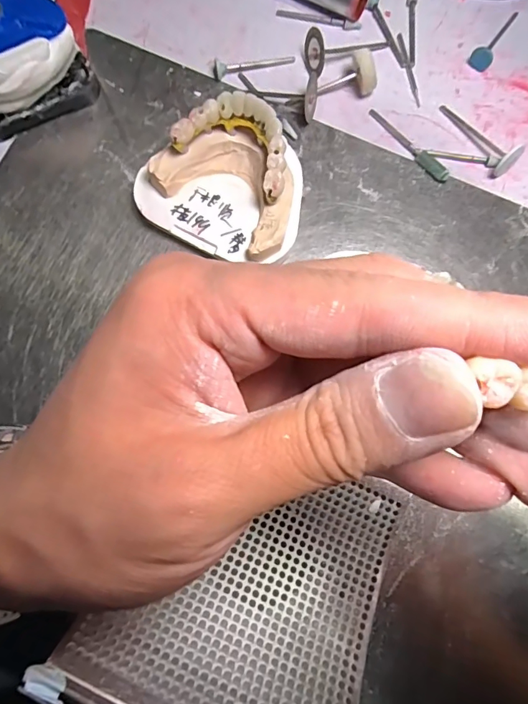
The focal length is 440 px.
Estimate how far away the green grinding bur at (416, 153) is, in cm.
22.5
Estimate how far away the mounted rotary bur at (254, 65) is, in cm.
23.3
